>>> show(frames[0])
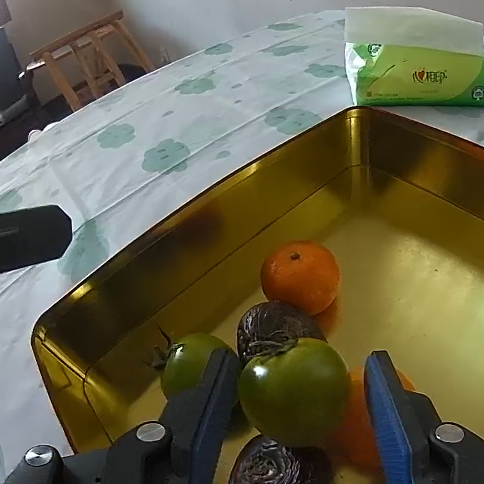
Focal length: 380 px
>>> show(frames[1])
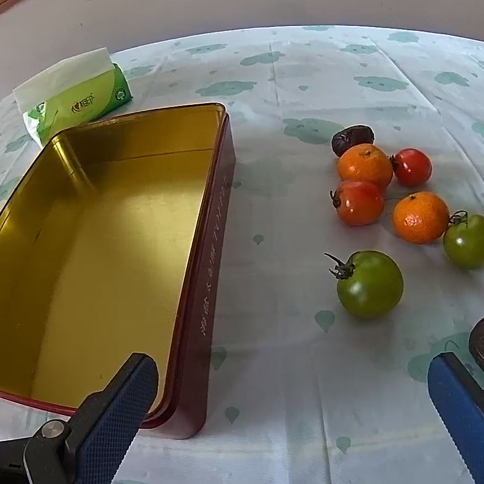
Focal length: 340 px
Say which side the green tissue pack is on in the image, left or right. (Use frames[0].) right
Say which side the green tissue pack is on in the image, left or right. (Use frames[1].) left
